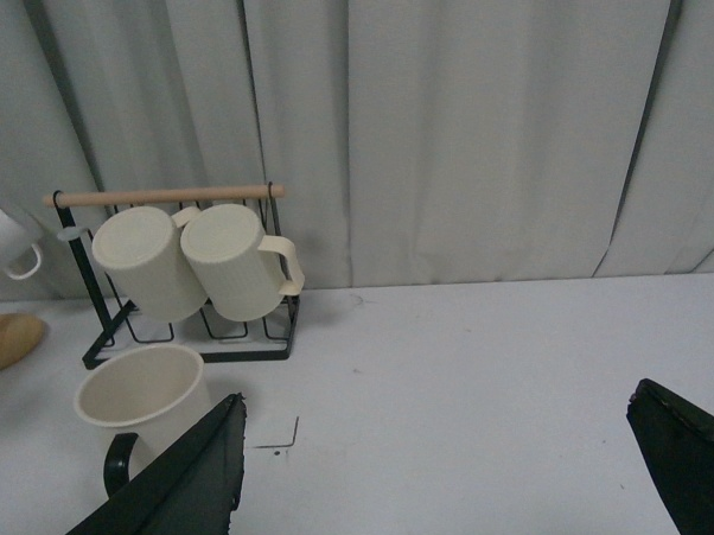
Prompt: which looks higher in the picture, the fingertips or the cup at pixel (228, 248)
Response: the cup at pixel (228, 248)

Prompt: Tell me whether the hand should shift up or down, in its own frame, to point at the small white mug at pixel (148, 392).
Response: down

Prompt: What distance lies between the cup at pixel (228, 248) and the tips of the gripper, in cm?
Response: about 35.5 cm

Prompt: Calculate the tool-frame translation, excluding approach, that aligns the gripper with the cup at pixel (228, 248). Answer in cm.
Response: left by 14.4 cm / down by 10.8 cm

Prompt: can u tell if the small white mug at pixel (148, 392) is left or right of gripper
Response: left

